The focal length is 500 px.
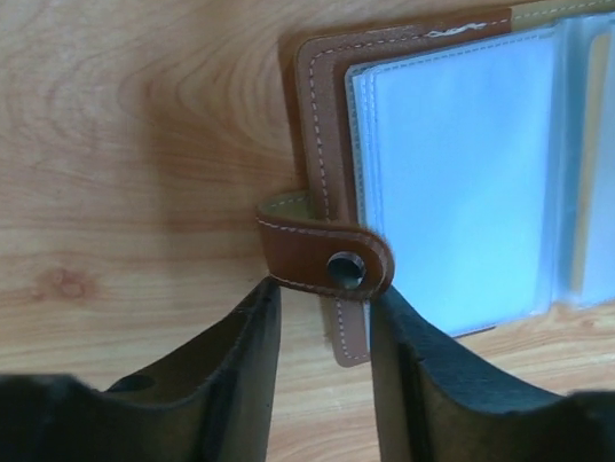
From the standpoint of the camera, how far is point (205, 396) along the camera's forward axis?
0.215 feet

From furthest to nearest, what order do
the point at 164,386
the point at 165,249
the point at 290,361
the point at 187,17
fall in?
the point at 290,361 > the point at 165,249 > the point at 187,17 > the point at 164,386

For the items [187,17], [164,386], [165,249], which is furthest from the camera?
[165,249]

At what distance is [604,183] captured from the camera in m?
0.146

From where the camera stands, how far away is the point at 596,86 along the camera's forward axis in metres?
0.131

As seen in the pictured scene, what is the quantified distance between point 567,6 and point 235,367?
0.128m

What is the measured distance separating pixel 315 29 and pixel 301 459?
15.2 cm

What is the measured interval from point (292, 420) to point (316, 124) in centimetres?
10.7

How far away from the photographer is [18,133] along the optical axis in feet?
0.392

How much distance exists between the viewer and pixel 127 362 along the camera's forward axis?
15.4 centimetres

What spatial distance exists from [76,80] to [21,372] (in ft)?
0.286

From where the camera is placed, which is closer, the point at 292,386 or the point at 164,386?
the point at 164,386

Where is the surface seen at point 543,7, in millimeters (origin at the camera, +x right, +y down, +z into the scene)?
(64, -61, 131)

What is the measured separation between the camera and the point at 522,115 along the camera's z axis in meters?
0.130

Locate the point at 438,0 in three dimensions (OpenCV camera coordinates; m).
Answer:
(0.034, -0.059, 0.125)

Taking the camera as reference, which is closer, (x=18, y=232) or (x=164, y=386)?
(x=164, y=386)

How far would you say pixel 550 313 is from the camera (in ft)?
0.601

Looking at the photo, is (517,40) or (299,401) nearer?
(517,40)

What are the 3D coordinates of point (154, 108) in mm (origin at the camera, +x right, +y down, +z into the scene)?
(-38, -30, 123)

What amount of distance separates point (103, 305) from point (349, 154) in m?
0.082

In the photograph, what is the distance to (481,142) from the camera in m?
0.133

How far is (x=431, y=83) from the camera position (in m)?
0.125

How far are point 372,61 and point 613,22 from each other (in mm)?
64
